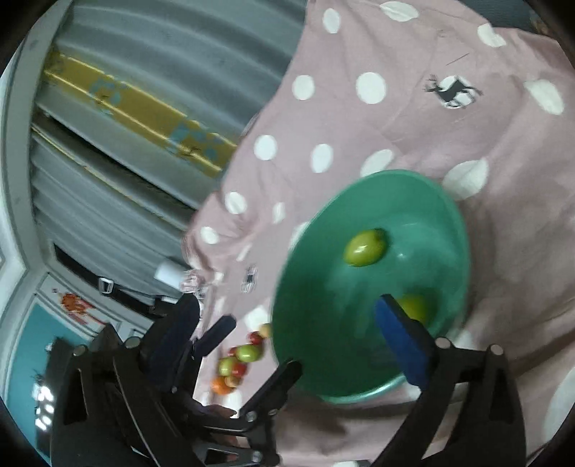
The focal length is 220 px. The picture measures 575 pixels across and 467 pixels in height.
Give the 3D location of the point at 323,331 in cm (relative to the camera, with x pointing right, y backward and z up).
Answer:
(4.0, -23.4, -11.2)

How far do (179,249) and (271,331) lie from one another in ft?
4.492

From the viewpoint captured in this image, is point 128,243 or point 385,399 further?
point 128,243

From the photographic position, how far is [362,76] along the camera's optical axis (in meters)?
0.349

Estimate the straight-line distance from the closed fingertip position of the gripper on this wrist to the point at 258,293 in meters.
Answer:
0.361

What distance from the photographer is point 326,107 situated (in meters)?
0.442

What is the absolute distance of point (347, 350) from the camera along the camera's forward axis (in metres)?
0.202

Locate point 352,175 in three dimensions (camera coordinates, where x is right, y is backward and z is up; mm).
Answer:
(115, -382, 108)

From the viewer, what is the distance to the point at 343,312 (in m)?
0.247

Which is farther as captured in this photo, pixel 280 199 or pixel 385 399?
pixel 280 199

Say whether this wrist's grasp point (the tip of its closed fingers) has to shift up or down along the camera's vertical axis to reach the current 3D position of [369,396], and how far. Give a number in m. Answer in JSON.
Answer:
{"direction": "down", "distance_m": 0.063}

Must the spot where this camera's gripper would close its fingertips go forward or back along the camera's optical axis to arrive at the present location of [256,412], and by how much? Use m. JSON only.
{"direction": "back", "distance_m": 0.032}

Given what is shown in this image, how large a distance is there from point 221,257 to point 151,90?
3.055 feet

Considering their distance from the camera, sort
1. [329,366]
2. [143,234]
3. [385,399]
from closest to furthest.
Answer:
1. [385,399]
2. [329,366]
3. [143,234]

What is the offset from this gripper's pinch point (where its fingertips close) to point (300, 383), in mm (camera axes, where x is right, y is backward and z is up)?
(9, -18, -82)

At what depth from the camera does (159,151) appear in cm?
100.2

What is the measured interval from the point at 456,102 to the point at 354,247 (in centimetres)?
28.8

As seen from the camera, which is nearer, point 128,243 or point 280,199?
point 280,199

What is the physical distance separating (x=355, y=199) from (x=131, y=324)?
289.3 cm

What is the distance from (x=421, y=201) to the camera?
6.97 inches

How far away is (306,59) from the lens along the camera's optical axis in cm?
41.6

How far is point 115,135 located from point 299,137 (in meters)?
1.125

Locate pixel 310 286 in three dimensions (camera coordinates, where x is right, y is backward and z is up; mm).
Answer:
(27, -268, -64)

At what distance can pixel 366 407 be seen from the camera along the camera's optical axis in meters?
0.148

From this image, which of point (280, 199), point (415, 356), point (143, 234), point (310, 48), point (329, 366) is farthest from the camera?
point (143, 234)

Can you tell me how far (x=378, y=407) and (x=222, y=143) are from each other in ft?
3.777

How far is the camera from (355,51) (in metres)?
0.323
